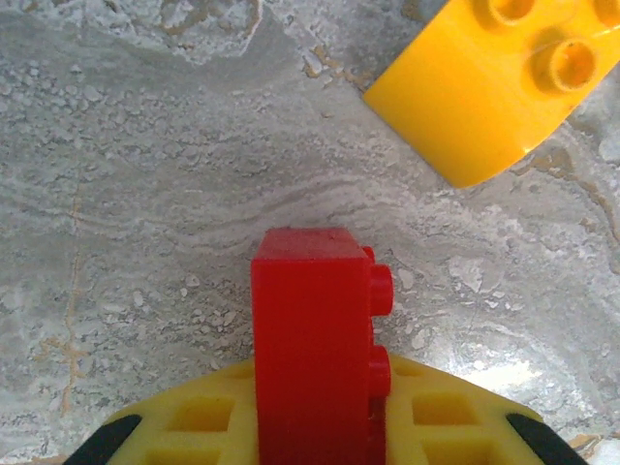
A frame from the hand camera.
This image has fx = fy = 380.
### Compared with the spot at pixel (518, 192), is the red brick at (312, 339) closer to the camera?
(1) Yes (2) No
1

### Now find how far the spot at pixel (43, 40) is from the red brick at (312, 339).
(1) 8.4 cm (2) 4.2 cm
1

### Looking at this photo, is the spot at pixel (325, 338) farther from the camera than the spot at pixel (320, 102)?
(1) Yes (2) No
2

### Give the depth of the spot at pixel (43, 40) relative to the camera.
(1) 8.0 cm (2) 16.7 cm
1

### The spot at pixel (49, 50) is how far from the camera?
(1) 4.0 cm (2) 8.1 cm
2

